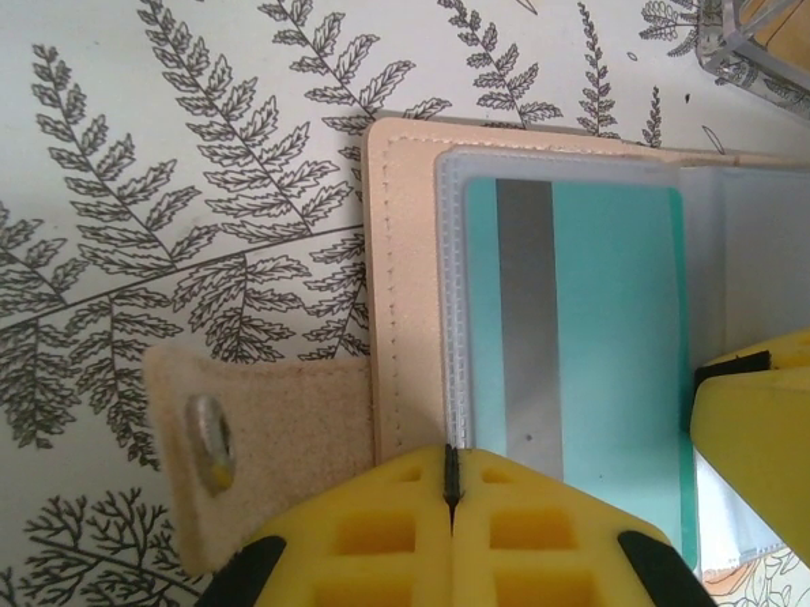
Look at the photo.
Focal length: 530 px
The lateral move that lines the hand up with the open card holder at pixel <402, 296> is 0.8 centimetres to the left.
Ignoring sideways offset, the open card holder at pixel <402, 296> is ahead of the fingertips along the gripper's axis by 1.3 centimetres.
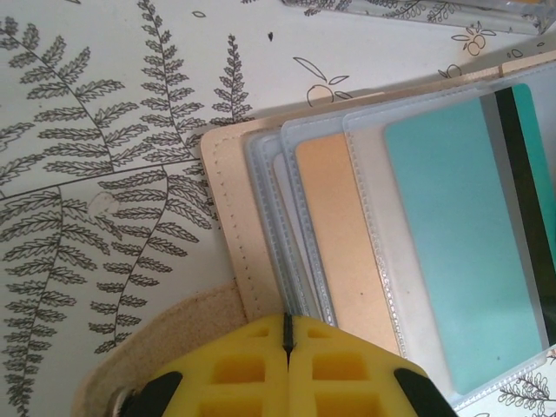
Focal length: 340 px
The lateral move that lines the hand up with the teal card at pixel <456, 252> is 5.1 centimetres to the right.
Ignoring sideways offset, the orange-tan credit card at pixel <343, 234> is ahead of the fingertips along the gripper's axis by 1.1 centimetres.
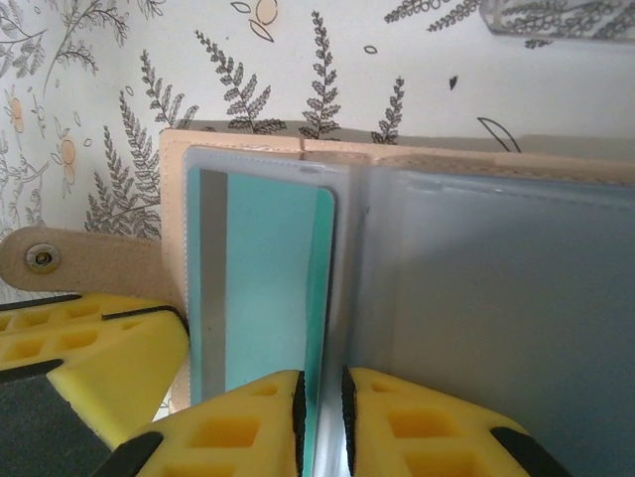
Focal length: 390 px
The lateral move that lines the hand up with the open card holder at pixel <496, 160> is 3.2 centimetres to the right.
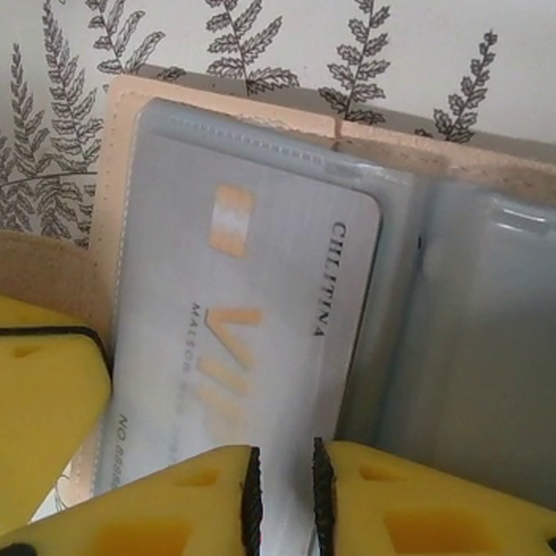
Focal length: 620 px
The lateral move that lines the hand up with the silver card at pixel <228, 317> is 1.0 centimetres to the left.
